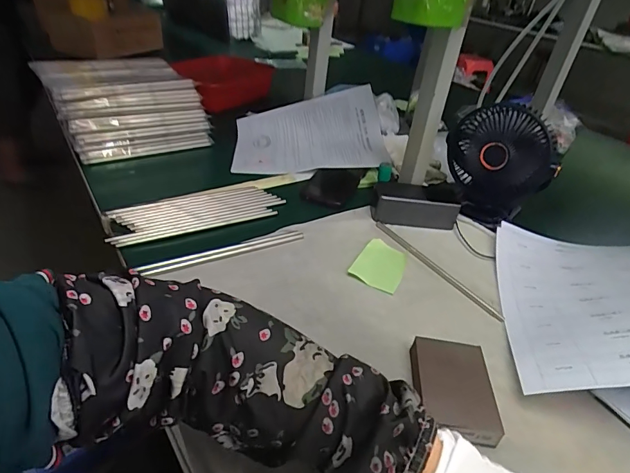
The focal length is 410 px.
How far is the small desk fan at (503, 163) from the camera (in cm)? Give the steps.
Edges: (498, 102), (498, 223)
Real size ≈ 19.4 cm
Size in the image = 223 − 102 = 121 px
Distance = focal length × real size / size in the image = 410 × 19.4 / 121 = 65.7 cm
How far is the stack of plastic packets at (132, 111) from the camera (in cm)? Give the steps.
Edges: (30, 63), (212, 143)
Real size ≈ 37.6 cm
Size in the image = √((212 − 30)² + (143 − 63)²) = 199 px
Distance = focal length × real size / size in the image = 410 × 37.6 / 199 = 77.5 cm
